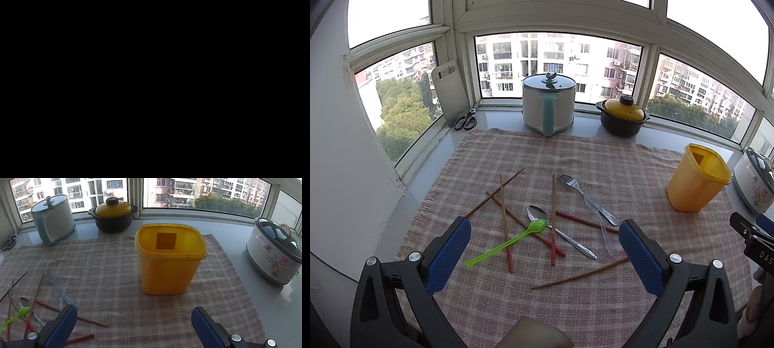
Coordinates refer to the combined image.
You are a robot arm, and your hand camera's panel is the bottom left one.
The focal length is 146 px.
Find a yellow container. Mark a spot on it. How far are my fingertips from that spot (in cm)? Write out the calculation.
Where the fingertips would meet: at (134, 304), depth: about 12.9 cm
Yellow container: at (171, 263), depth: about 26.3 cm
Forward = object depth - fingertip depth = 26.3 - 12.9 = 13.4 cm
Right of the fingertips: about 6.8 cm
Down from the fingertips: about -3.8 cm
Distance = sqrt(forward^2 + right^2 + down^2) = sqrt(13.4^2 + 6.8^2 + (-3.8)^2) = 15.5 cm
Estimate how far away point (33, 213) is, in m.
0.440
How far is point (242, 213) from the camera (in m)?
0.682
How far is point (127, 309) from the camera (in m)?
0.330
